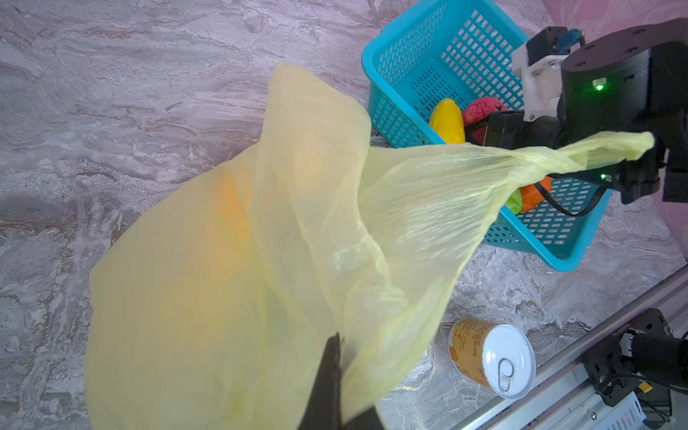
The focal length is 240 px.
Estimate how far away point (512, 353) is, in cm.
28.9
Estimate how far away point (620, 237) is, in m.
0.463
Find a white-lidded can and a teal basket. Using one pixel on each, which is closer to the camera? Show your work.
White-lidded can: at (491, 350), depth ≈ 28.4 cm
Teal basket: at (438, 56), depth ≈ 44.6 cm
Comparison: 28.4 < 44.6
Answer: white-lidded can
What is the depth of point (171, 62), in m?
0.340
